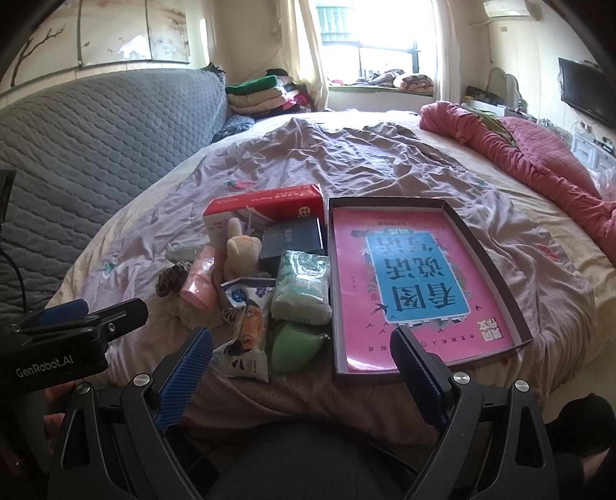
**Estimate the camera's range to the spot at pixel column 227, row 247. A rough figure will do.**
25 centimeters

**Out of the spot at pixel column 328, row 107 and the spot at pixel column 384, row 325, which one is the farther away?**
The spot at pixel column 328, row 107

**closest to cam between the open pink tray at column 497, row 285 and the spot at pixel column 350, row 75?**
The open pink tray at column 497, row 285

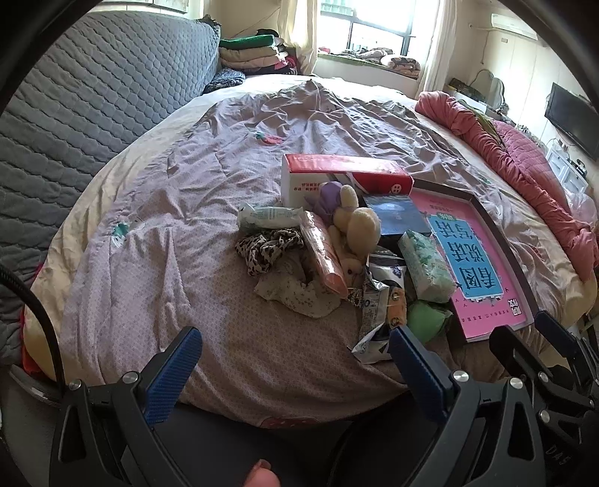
**Estimate the camera's range to the spot at pixel column 377, row 240. A rough figure will do.**
23 centimeters

**Out of the floral cloth at column 300, row 292 and the bed at column 157, row 210, which one is the farther away?**
The bed

